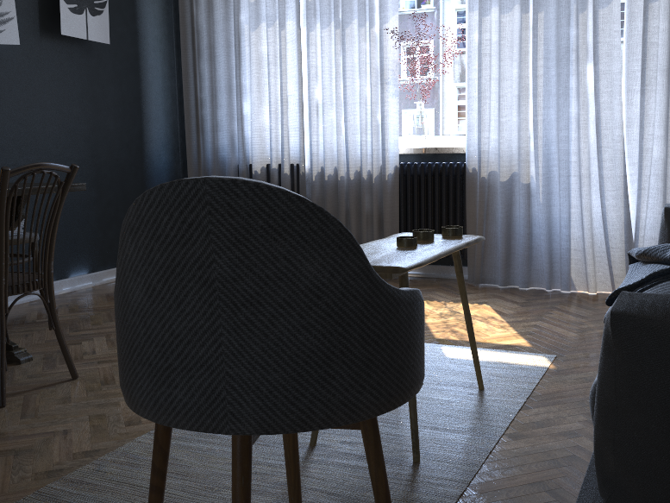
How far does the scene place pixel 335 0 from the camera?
4.78 m

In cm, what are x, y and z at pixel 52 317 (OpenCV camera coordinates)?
(-104, 24, 285)

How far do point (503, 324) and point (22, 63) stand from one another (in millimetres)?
3036

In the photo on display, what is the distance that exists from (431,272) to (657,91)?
1732 mm

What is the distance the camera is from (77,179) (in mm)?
4807

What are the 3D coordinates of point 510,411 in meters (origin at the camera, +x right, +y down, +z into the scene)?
(0.56, 0.51, 2.44)

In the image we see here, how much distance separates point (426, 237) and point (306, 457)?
79 centimetres

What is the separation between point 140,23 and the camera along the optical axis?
5270 millimetres

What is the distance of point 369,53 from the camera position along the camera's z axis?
4.77 m

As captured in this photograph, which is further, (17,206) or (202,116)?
(202,116)

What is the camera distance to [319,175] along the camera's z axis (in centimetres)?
504

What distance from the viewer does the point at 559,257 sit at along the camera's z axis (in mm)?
4409

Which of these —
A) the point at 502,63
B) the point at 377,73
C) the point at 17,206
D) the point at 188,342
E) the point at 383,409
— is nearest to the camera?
the point at 188,342

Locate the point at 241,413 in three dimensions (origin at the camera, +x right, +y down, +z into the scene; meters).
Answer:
(-0.16, 0.28, 1.34)

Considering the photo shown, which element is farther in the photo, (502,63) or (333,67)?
(333,67)

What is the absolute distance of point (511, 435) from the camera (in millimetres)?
2244

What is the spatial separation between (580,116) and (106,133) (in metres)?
2.96

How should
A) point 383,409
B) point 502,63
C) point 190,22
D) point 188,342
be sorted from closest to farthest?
point 188,342
point 383,409
point 502,63
point 190,22

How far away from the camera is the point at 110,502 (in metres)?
1.88

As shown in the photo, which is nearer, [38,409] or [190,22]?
[38,409]

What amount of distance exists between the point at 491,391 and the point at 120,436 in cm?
124

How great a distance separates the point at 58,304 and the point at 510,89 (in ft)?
9.37

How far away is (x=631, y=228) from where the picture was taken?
421 cm
